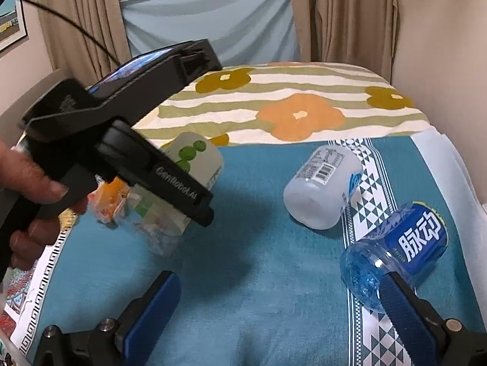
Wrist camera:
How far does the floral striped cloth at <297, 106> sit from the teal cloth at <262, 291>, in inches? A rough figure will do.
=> The teal cloth at <262, 291> and the floral striped cloth at <297, 106> sit about 27 inches from each other.
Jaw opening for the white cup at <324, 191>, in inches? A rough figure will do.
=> The breadth of the white cup at <324, 191> is about 2 inches.
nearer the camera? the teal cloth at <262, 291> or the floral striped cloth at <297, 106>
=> When the teal cloth at <262, 291> and the floral striped cloth at <297, 106> are compared by distance to the camera, the closer is the teal cloth.
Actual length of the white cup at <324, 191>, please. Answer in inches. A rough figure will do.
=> The span of the white cup at <324, 191> along its longest direction is 4 inches.
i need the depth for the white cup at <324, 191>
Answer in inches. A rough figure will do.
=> The white cup at <324, 191> lies at roughly 8 inches from the camera.
